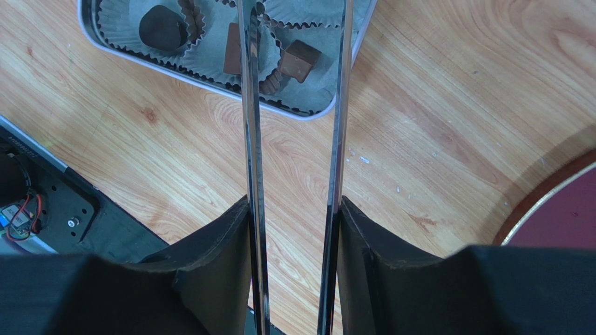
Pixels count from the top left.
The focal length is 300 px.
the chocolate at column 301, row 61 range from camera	19 centimetres
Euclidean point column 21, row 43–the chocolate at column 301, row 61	28 centimetres
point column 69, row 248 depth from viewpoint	36 centimetres
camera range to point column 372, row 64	22 centimetres
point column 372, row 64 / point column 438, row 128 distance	7 centimetres
